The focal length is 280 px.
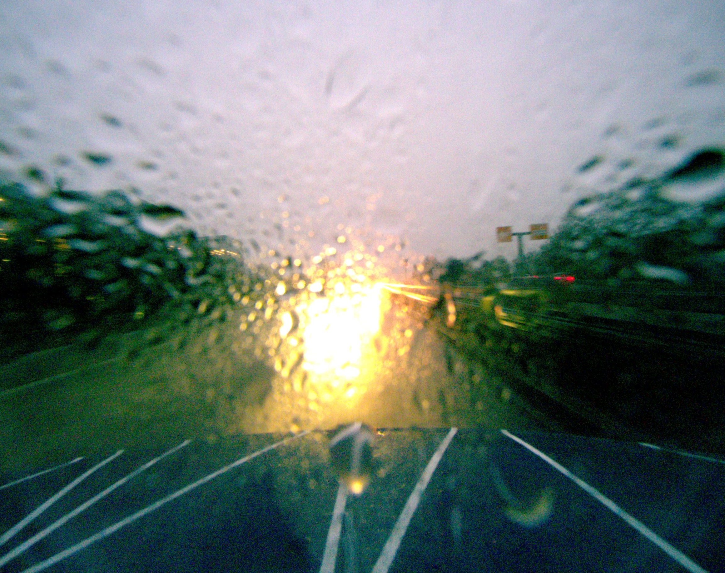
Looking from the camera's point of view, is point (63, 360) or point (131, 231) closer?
point (63, 360)

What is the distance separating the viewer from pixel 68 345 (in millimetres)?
9270

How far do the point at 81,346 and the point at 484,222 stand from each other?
36132mm

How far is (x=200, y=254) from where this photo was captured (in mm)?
46738

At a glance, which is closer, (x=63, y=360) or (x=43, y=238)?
(x=63, y=360)

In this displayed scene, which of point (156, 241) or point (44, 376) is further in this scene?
point (156, 241)

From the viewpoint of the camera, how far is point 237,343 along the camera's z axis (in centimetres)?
861

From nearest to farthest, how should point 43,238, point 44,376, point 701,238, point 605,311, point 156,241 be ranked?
1. point 605,311
2. point 44,376
3. point 43,238
4. point 701,238
5. point 156,241

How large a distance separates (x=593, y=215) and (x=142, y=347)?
194 feet

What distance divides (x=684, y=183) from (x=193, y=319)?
46.2m

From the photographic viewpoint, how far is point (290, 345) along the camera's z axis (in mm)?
8091

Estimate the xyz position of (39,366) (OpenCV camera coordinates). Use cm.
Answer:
(-780, 193, 679)

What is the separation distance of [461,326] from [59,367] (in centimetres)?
1077

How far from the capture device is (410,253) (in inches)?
964

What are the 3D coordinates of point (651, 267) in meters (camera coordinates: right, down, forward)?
(28.91, -1.91, 28.78)

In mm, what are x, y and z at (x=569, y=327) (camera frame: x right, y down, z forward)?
(3799, 757, 5248)

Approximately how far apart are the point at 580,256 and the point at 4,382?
57598mm

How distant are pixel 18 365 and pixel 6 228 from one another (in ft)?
74.5

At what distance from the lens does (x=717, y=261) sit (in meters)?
23.7

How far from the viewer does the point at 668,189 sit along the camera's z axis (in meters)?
28.1

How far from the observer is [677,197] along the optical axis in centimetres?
2856

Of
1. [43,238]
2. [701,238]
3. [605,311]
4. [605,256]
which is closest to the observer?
[605,311]

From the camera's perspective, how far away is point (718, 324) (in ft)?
8.80
